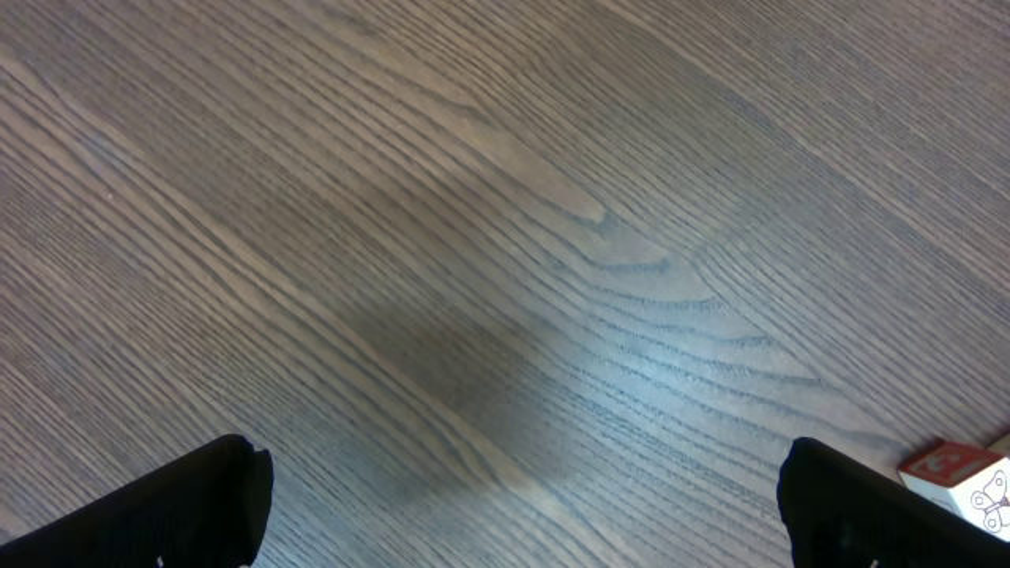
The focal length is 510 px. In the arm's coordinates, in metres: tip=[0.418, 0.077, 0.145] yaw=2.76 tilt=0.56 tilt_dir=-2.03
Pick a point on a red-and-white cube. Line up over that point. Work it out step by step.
Red-and-white cube: pixel (955, 474)
Where the gripper would land: (488, 386)
Error right in the picture ≈ 0.206 m
Error up in the picture ≈ -0.035 m
Picture right, in the arm's axes = (cos(yaw), sin(yaw)) = (cos(2.76), sin(2.76)) = (-0.928, 0.372)
Picture up, in the arm's axes = (-sin(yaw), cos(yaw)) = (-0.372, -0.928)
Move = error right · picture right + error up · picture up = 0.206 · (-0.928, 0.372) + (-0.035) · (-0.372, -0.928) = (-0.178, 0.109) m
New position = tip + move = (0.418, 0.077) + (-0.178, 0.109) = (0.240, 0.186) m
Length of the move = √((-0.178)² + 0.109²) = 0.209 m
Already lined up (within 0.02 m)? 0.209 ≥ 0.02, so no
